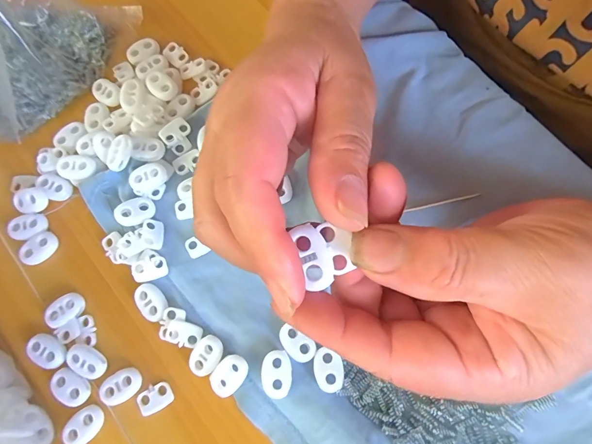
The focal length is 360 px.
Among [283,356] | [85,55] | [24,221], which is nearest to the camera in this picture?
[283,356]

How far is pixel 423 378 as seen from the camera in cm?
11.3

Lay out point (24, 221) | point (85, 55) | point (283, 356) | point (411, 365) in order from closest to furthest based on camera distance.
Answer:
point (411, 365) < point (283, 356) < point (24, 221) < point (85, 55)

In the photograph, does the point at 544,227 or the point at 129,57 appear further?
the point at 129,57

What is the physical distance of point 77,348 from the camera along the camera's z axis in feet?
0.645

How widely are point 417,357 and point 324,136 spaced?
3.03 inches

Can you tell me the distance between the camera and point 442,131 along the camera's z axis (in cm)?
22.4

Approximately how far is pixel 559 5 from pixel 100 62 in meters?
0.275

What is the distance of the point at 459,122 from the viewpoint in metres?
0.227

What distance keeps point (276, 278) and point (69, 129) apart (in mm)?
198

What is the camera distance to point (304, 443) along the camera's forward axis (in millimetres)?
183

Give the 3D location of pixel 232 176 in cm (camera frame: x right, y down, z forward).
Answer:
(-1.9, -1.4, 10.9)

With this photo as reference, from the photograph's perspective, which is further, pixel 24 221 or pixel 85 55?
pixel 85 55

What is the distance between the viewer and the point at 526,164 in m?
0.218

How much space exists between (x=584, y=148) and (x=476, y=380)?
0.771ft

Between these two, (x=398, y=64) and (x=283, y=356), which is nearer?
(x=283, y=356)

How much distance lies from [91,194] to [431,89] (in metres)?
0.220

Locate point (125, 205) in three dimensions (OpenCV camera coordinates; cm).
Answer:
(-9.9, -1.0, 21.2)

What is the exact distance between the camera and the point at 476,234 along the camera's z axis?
112 millimetres

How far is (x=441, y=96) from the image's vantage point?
0.233 metres

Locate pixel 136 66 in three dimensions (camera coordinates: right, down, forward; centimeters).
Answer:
(-10.7, -10.5, 24.3)

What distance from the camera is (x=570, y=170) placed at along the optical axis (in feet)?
0.708
